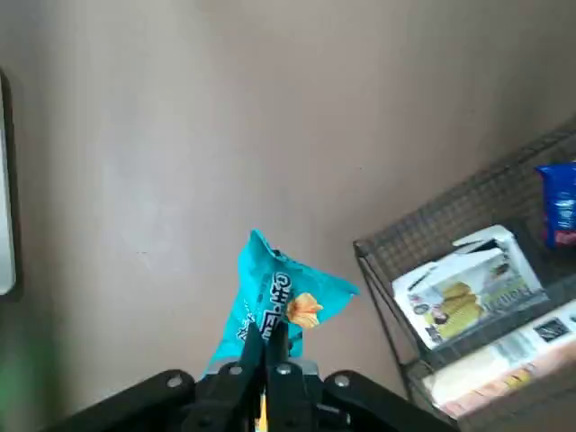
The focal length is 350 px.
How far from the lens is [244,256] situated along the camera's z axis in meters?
0.166

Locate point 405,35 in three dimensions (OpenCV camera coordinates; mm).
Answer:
(143, -224, 425)

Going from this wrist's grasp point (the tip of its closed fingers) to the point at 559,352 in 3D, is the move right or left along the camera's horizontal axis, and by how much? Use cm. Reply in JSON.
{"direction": "right", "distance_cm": 22.6}

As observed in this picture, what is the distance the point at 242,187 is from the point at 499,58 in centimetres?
36.0

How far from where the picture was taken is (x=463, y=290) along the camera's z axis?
0.415m

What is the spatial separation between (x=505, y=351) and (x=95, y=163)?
555 millimetres

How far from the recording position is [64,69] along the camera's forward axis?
493mm

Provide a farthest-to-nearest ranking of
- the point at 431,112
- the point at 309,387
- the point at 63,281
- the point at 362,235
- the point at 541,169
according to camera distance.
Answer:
the point at 63,281, the point at 362,235, the point at 431,112, the point at 541,169, the point at 309,387

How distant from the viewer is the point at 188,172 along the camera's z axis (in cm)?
49.9

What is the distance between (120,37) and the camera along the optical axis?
0.473 metres

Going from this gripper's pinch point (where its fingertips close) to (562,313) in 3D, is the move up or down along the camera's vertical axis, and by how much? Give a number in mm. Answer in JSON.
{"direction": "down", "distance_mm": 24}

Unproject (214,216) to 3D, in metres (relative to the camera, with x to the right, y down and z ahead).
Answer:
(-0.108, -0.002, 0.508)

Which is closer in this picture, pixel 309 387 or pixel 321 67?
pixel 309 387

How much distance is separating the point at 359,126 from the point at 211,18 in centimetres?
23.9

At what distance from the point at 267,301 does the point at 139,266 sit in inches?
18.03

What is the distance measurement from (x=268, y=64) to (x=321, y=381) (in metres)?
0.427

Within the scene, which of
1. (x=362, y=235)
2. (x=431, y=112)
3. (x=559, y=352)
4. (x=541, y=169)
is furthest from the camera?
(x=362, y=235)

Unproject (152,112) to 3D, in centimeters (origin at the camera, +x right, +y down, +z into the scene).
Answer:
(-19.2, -14.9, 48.8)

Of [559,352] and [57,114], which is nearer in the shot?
[559,352]

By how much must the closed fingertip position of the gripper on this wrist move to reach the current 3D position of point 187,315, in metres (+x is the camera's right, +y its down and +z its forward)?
(-0.152, 0.100, 0.394)

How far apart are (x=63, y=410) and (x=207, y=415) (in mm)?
738

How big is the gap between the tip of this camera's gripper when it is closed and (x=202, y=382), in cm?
5.1

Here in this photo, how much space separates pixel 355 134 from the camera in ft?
1.501

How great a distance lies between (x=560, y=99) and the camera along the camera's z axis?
41.6 centimetres

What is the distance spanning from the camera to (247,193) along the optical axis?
49.4 cm

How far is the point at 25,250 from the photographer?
0.566 metres

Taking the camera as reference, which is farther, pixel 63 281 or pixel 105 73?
pixel 63 281
